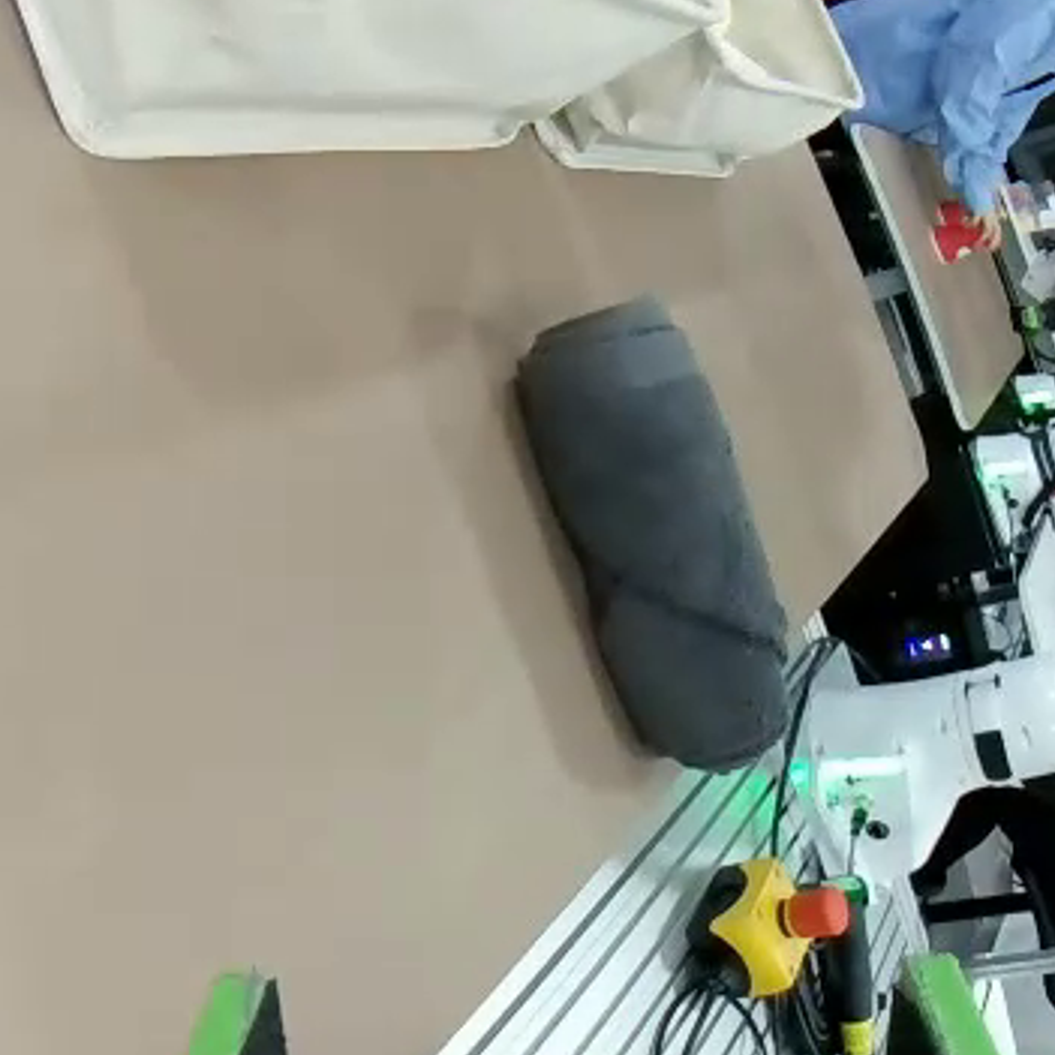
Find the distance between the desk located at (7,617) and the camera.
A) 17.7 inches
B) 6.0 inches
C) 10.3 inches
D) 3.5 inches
C
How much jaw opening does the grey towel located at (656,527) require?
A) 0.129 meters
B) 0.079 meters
B
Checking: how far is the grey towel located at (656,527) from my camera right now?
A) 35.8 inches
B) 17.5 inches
B
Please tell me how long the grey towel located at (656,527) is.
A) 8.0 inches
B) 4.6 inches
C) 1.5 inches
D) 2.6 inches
A
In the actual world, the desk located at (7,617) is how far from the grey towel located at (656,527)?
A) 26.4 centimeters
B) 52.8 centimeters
A
